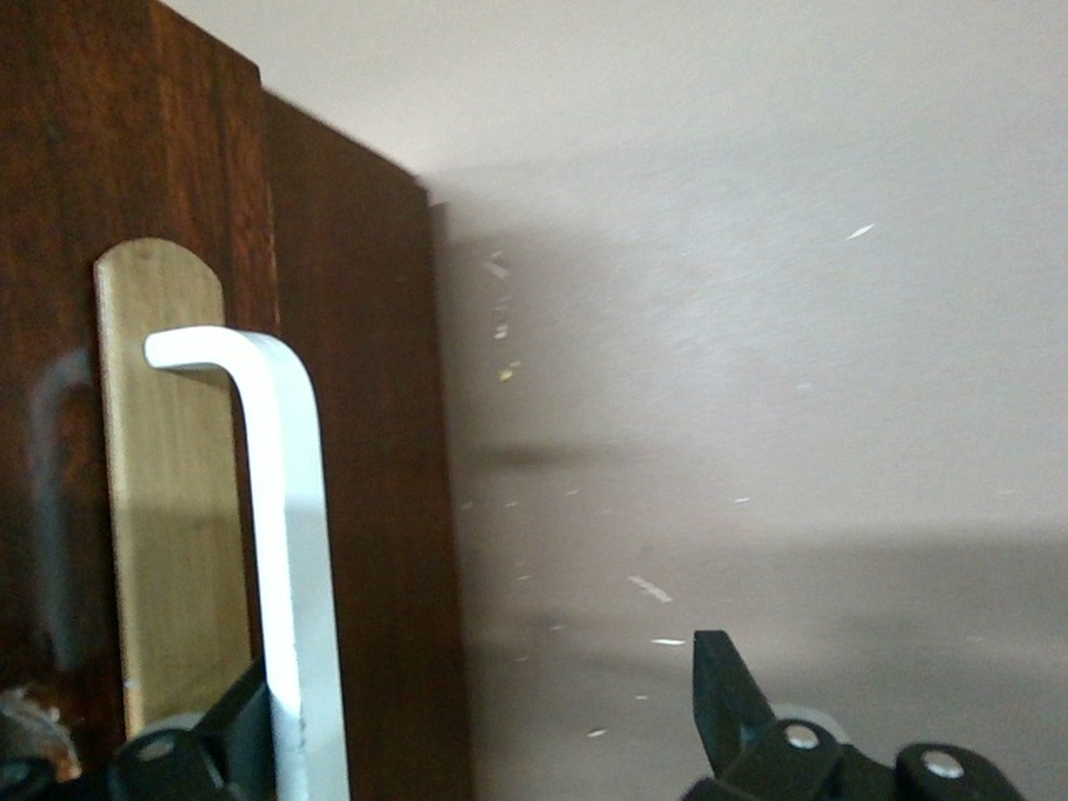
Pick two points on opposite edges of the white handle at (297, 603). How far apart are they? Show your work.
True span ≈ 8.9 cm
Endpoints: (215, 327), (346, 764)
Span in pixels = √((346 - 215)² + (764 - 327)²) = 456 px
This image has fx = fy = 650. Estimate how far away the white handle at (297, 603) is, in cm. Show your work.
Depth = focal length · true span / span in pixels = 650 · 8.9 / 456 = 12.7 cm
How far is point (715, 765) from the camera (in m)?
0.124
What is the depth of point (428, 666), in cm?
26.1
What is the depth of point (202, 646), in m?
0.131
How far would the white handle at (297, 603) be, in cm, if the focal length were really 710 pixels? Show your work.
Depth = focal length · true span / span in pixels = 710 · 8.9 / 456 = 13.9 cm
